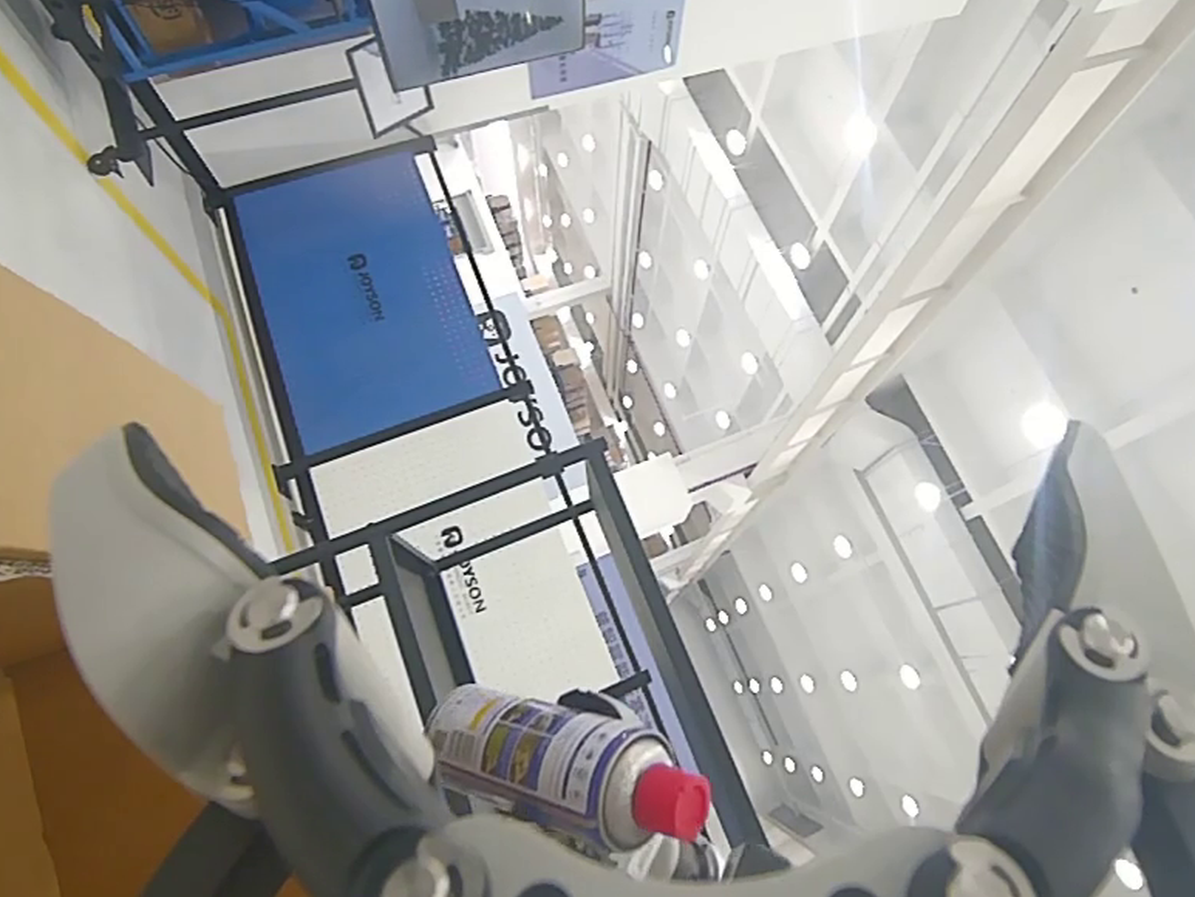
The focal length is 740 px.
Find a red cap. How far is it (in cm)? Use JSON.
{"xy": [674, 803], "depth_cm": 37.0}
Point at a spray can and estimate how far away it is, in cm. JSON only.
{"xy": [599, 780], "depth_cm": 38.4}
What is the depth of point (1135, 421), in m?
4.775
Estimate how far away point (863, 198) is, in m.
5.452
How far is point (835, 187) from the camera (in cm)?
551.1
